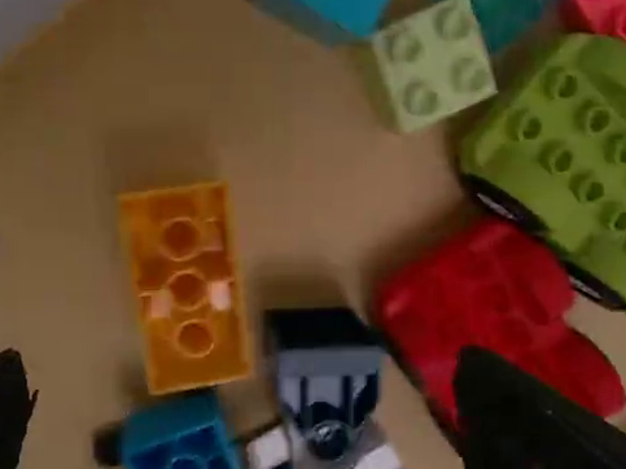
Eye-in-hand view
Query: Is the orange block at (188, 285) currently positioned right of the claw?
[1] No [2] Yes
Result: [1] No
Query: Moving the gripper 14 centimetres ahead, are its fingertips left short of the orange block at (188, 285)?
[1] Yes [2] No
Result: [2] No
